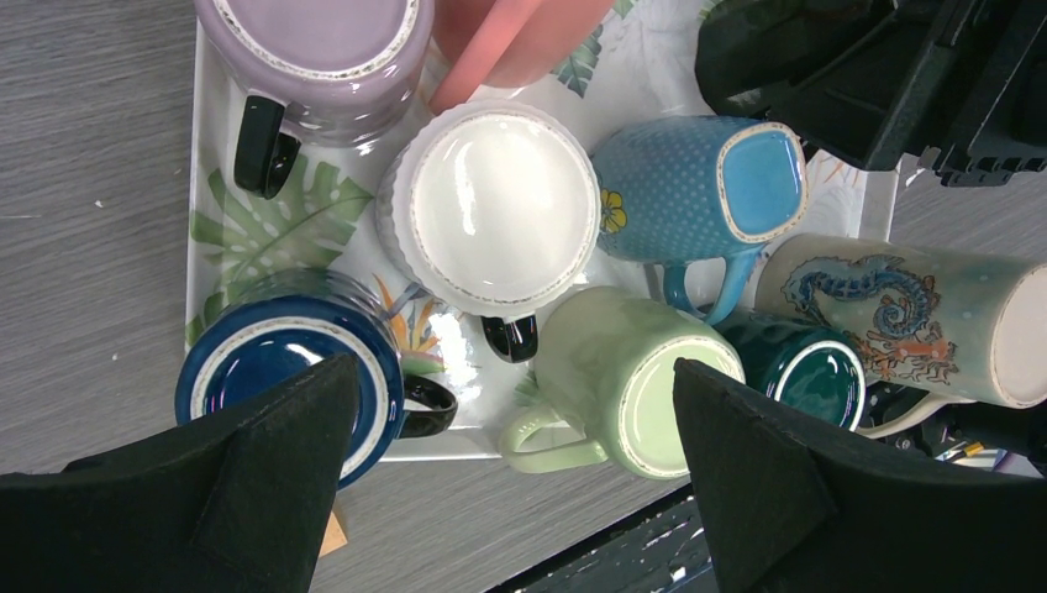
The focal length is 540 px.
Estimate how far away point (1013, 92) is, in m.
0.201
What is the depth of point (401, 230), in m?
0.195
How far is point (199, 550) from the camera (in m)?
0.076
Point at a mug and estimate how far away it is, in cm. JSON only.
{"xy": [703, 179], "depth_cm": 23.0}
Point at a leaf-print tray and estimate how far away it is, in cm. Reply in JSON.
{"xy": [622, 83], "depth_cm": 31.7}
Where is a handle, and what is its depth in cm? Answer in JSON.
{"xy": [267, 148], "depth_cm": 20.5}
